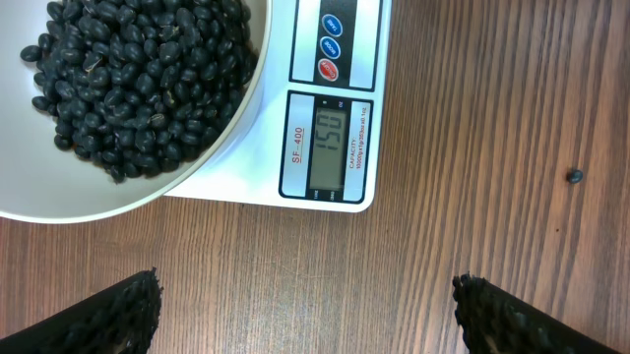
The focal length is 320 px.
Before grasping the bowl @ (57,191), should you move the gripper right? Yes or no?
no

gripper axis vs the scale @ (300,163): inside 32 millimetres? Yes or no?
yes

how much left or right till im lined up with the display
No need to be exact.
7 millimetres right

